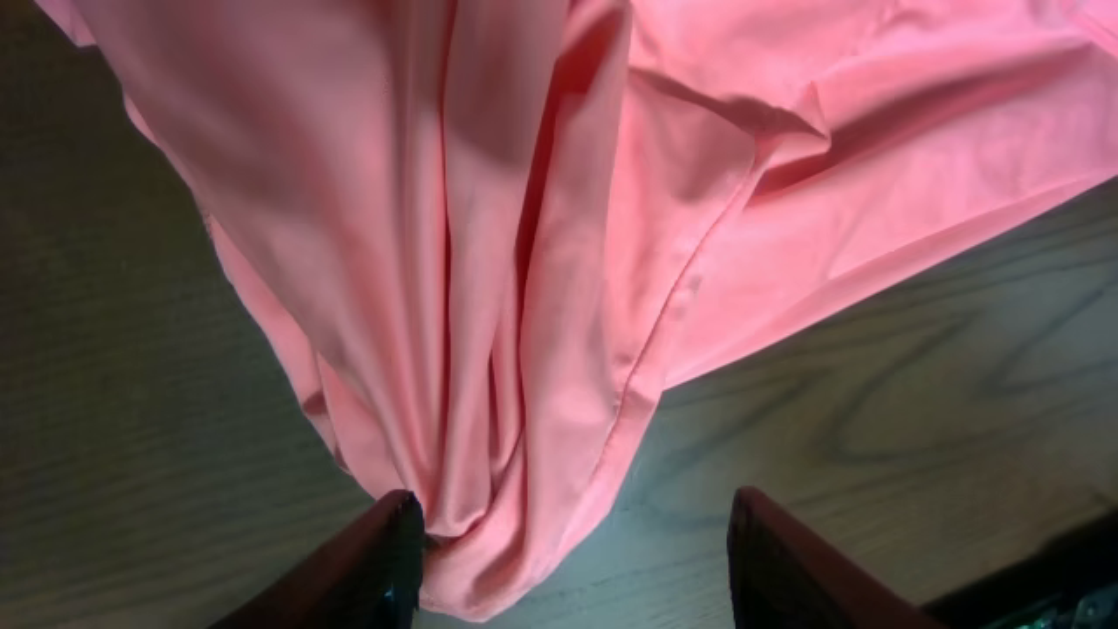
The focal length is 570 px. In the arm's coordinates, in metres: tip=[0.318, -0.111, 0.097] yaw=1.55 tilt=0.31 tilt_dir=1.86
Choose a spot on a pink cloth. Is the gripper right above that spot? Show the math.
Pink cloth: pixel (545, 198)
Where the gripper would land: (491, 360)
Offset right in the picture ≈ 0.016 m
Offset up in the picture ≈ 0.041 m
Picture right, in the arm's axes = (cos(yaw), sin(yaw)) = (cos(1.55), sin(1.55)) = (0.021, 1.000)
Picture up, in the arm's axes = (-sin(yaw), cos(yaw)) = (-1.000, 0.021)
Move = offset right * picture right + offset up * picture up = 0.016 * (0.021, 1.000) + 0.041 * (-1.000, 0.021) = (-0.041, 0.017) m
Target = tip + move = (0.318, -0.111) + (-0.041, 0.017) = (0.277, -0.094) m
Length of the move = sqrt((-0.041)^2 + 0.017^2) = 0.044 m
Lined up (within 0.02 m)? 0.044 >= 0.02, so no
